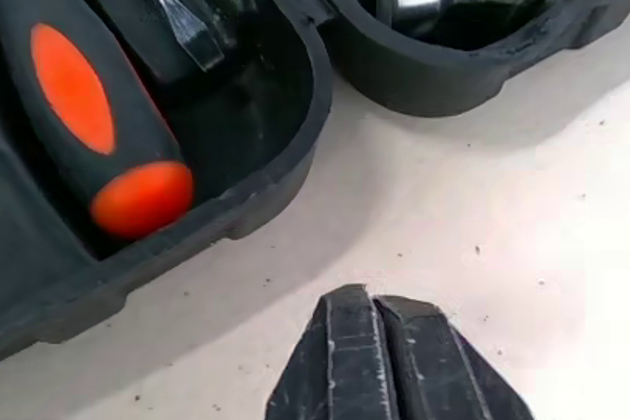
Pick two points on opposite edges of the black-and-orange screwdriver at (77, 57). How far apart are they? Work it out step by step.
Physical size ≈ 2.5 cm
Endpoints: (18, 92), (113, 36)
Apparent size = √((113 - 18)² + (92 - 36)²) = 110 px
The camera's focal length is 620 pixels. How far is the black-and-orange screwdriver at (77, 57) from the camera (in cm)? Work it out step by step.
Depth = focal length · physical size / apparent size = 620 · 2.5 / 110 = 14.1 cm
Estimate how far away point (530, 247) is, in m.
0.160
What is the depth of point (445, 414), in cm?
6.8
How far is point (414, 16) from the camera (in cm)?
15.2
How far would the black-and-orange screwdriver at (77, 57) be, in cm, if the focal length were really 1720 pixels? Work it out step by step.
Depth = focal length · physical size / apparent size = 1720 · 2.5 / 110 = 39.1 cm
